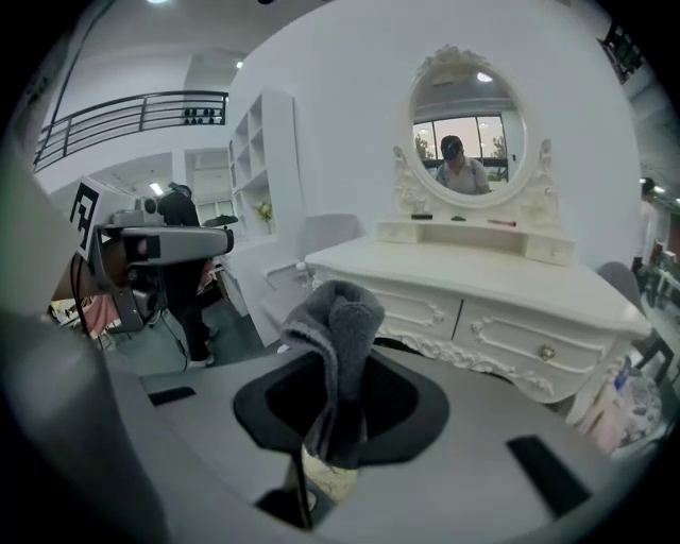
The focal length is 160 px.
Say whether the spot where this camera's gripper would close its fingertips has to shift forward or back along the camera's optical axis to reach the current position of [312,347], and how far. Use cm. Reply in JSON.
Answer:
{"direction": "back", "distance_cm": 3.2}

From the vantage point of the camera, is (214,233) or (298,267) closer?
(214,233)

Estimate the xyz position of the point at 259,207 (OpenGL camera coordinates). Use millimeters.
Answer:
(-763, 541, -1303)

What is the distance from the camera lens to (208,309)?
1.629m

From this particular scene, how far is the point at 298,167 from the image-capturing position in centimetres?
104.7

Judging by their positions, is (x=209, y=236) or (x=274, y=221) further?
(x=274, y=221)

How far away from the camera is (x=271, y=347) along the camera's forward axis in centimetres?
109.9

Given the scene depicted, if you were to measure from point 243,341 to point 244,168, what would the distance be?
5.243 feet

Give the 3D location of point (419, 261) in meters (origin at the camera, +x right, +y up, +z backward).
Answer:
(0.198, 0.015, -0.401)

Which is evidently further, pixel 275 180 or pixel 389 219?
pixel 275 180

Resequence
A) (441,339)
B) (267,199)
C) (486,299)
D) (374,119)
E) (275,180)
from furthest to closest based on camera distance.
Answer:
(267,199) > (275,180) > (374,119) > (441,339) > (486,299)

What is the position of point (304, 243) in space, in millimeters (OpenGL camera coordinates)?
(-306, 182, -1202)

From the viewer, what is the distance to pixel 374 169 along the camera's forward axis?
70.4 centimetres

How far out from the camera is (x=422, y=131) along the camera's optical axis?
0.514 meters

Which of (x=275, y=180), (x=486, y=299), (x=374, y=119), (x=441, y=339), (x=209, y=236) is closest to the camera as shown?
(x=209, y=236)

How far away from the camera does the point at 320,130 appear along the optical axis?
82.7cm

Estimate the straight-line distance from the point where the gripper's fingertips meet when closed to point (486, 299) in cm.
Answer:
30.5

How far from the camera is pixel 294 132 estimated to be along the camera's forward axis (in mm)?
959

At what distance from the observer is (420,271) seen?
345mm

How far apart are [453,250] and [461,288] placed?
0.262m

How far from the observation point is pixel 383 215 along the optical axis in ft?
2.481

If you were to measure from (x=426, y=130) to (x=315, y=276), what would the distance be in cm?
76.1

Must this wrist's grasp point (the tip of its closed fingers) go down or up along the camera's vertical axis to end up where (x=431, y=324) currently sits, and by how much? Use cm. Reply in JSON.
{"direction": "down", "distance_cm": 8.2}

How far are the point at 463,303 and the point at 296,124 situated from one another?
4.716ft

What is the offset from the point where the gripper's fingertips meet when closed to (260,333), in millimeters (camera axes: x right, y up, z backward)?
(-609, -432, -952)

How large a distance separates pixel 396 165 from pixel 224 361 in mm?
1687

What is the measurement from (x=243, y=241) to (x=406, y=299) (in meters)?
1.307
